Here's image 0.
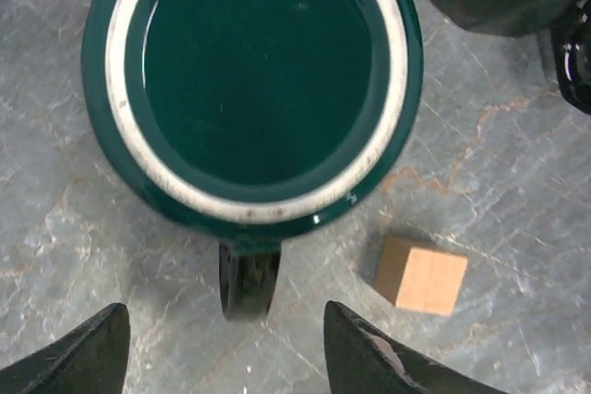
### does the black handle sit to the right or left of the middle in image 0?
right

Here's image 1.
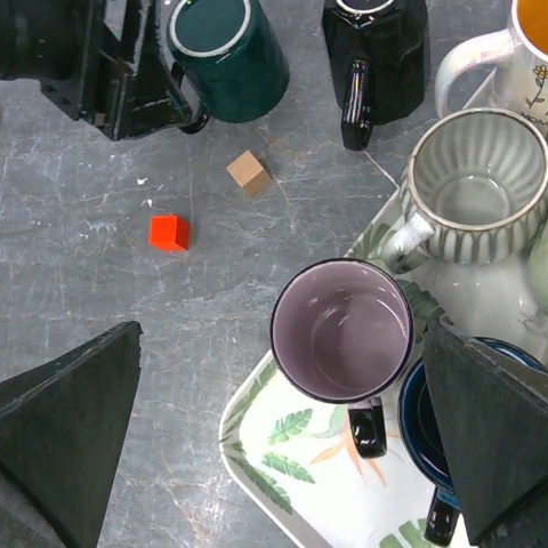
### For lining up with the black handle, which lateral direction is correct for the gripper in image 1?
right

